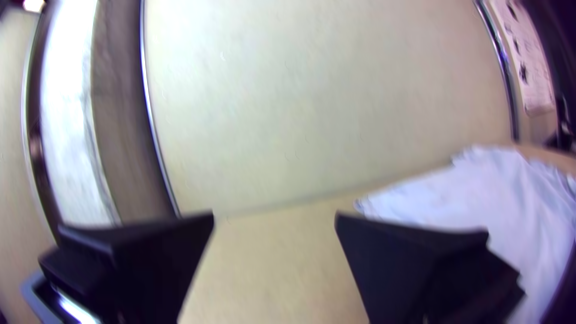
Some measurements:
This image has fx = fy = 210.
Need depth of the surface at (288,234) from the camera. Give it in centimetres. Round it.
39 cm
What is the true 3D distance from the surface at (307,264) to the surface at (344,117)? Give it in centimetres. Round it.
40 cm
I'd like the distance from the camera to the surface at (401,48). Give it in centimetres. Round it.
48 cm
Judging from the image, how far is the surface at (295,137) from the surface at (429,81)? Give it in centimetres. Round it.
49 cm
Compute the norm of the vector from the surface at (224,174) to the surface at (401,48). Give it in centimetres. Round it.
67 cm
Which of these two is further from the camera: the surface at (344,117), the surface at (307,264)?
the surface at (344,117)
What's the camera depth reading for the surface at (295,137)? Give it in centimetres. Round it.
56 cm
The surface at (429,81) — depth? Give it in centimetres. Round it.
49 cm
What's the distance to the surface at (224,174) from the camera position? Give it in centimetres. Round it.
59 cm
